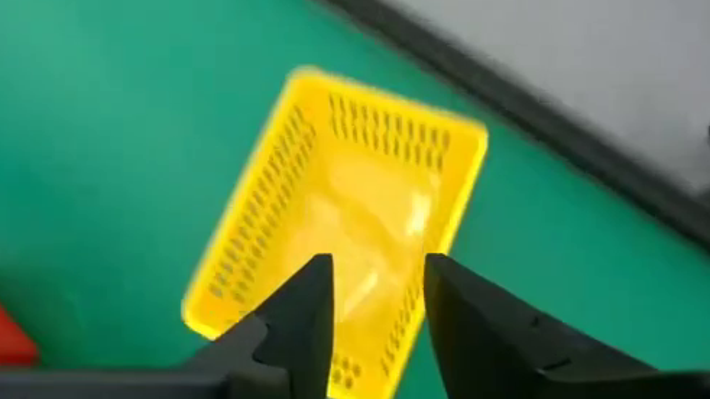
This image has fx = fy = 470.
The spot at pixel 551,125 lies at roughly 0.281 metres from the camera.
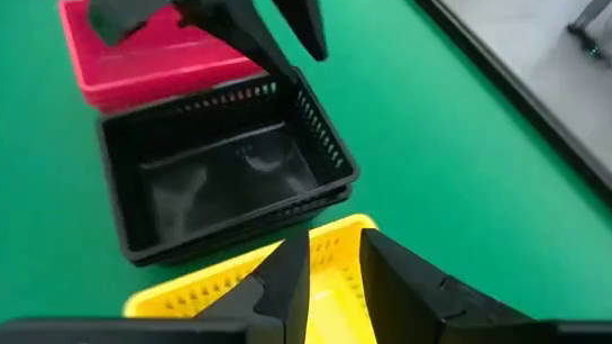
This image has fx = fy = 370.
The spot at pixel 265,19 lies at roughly 0.447 metres from the camera.
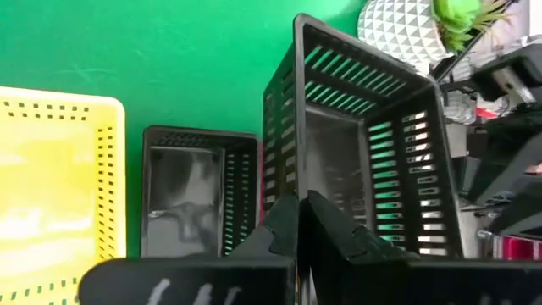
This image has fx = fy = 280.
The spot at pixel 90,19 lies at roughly 0.235 metres from the camera.
